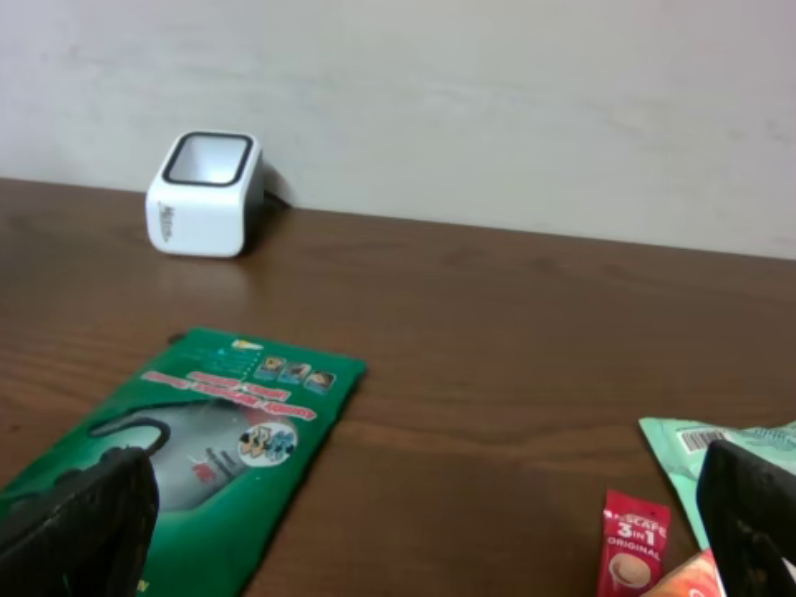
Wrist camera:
The green packet seen at (229,405) left of the gripper?
=> yes
The green packet seen at (229,405): how far in front of the fingers, along the direction the hand points?
=> 7.6 in
